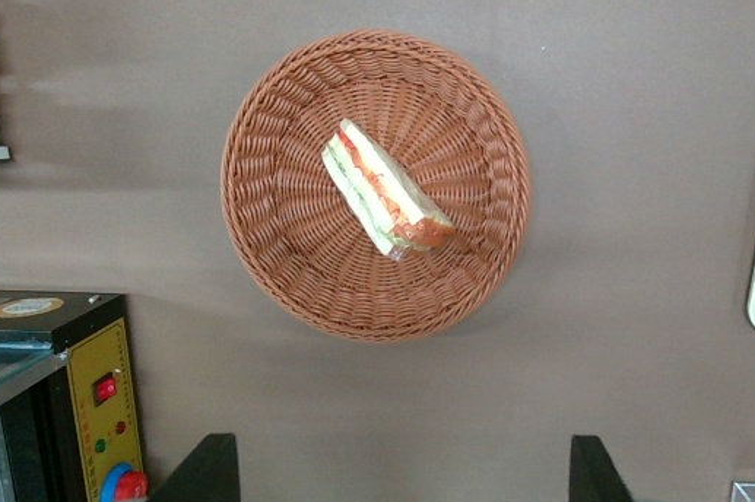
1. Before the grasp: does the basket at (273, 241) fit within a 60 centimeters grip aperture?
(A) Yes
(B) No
A
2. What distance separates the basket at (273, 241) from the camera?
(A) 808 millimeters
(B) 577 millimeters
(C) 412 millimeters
B
